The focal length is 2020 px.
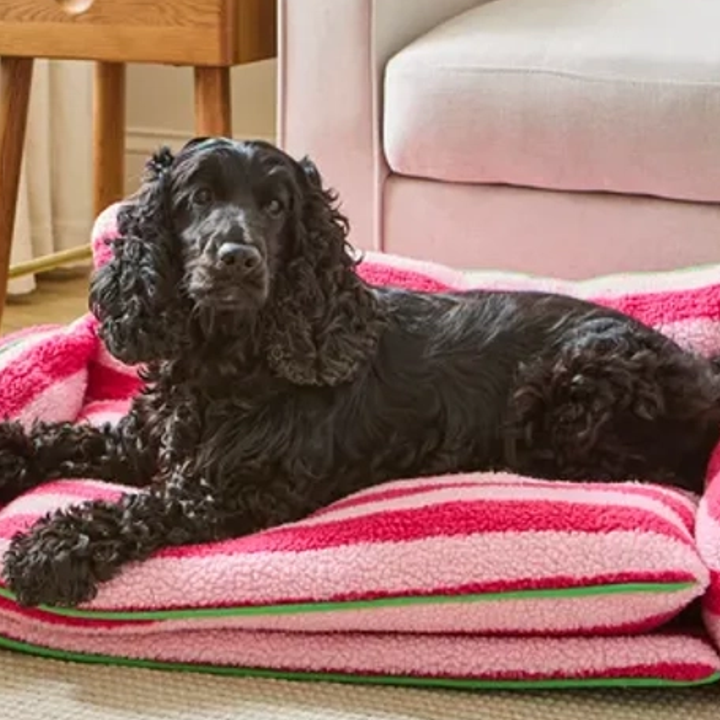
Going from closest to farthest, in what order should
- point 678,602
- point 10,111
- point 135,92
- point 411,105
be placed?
point 678,602 < point 411,105 < point 10,111 < point 135,92

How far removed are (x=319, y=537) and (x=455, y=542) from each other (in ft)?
0.39

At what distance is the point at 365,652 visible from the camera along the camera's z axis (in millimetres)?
1692

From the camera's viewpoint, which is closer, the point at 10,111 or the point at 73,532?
the point at 73,532

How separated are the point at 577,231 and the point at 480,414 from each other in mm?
485

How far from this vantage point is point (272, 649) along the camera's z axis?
1710mm

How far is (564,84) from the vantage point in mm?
2217

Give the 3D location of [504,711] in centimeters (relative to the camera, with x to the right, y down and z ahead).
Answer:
(12, 29, 165)

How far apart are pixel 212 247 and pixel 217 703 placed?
1.25 feet

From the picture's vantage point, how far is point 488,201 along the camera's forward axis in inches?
92.0

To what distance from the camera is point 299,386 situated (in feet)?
5.96

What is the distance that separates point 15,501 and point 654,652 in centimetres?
62

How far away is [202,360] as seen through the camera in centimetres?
182

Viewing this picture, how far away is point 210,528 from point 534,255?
698mm

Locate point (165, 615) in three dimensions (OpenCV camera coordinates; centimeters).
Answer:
(-16, 21, 171)

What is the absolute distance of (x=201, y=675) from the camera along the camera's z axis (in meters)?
1.72

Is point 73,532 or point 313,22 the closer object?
point 73,532

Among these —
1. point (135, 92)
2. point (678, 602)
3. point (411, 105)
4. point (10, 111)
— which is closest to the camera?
point (678, 602)

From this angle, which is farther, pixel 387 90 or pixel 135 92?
pixel 135 92

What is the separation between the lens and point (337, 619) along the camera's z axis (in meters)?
1.68

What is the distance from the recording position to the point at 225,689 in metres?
1.69

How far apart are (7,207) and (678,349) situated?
1202 mm

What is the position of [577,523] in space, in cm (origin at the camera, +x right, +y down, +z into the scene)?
(18, 14, 168)
